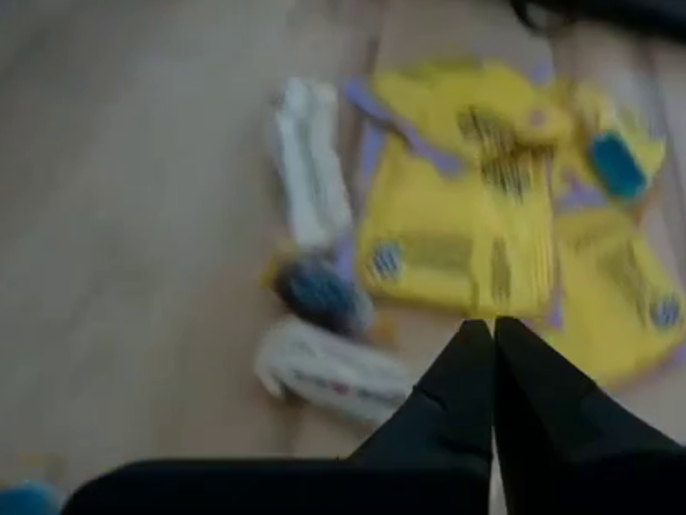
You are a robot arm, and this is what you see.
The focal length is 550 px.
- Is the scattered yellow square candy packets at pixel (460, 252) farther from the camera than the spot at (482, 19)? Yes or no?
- No.
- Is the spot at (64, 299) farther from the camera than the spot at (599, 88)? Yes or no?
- No.
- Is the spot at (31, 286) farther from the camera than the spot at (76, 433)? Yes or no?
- Yes.
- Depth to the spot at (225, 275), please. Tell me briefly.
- Roughly 0.181 metres from the viewpoint.
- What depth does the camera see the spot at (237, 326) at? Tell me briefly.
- 0.171 metres.
